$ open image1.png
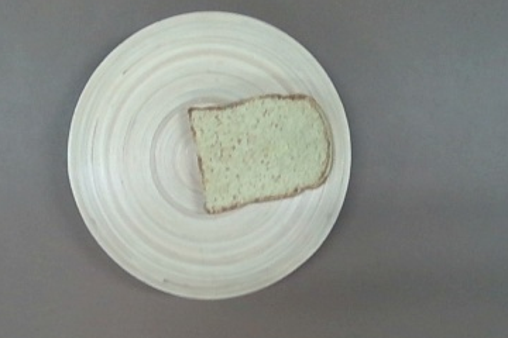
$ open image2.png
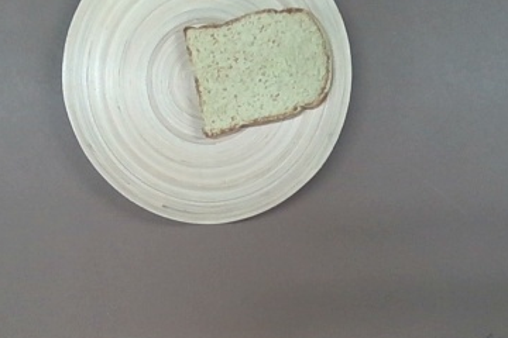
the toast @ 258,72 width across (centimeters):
14.7
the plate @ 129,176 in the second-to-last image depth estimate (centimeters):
61.0
